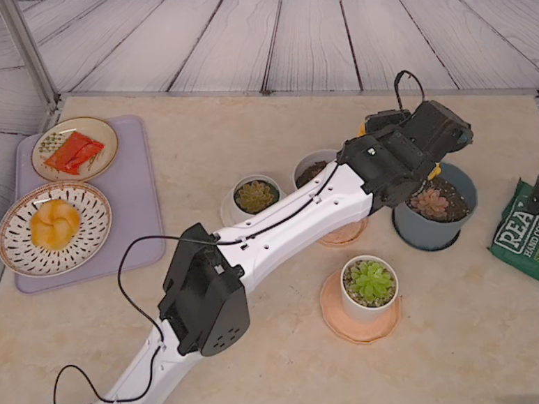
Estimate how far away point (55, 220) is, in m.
0.976
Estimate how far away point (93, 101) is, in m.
1.244
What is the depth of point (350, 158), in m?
0.614
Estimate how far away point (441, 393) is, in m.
0.814
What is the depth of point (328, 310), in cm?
89.4
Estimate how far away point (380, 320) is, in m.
0.887
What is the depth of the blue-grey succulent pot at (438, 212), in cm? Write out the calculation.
Edges: (405, 246), (472, 178)
Physical span ~ 16.9 cm
Span in pixels = sqrt((472 - 405)**2 + (246 - 178)**2) = 95 px
Focal length ~ 530 px
Distance from the camera = focal length * physical span / span in pixels = 530 * 16.9 / 95 = 94.3 cm
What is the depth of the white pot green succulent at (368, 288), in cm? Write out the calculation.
Edges: (339, 288), (398, 288)
Physical span ~ 9.3 cm
Span in pixels = 398 - 339 = 59 px
Distance from the camera = focal length * physical span / span in pixels = 530 * 9.3 / 59 = 83.5 cm
